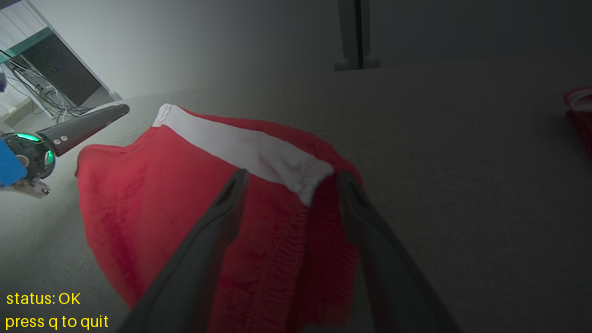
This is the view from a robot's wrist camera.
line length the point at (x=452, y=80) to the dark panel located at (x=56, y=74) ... 235.1 centimetres
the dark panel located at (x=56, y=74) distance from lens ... 155.2 centimetres
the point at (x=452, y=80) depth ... 23.7 centimetres
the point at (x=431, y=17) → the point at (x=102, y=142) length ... 63.8 centimetres
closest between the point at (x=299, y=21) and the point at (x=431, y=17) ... The point at (x=431, y=17)
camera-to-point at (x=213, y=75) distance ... 73.4 centimetres
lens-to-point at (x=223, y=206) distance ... 8.2 centimetres
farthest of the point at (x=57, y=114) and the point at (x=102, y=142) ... The point at (x=57, y=114)
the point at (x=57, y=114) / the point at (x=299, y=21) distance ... 218.4 centimetres
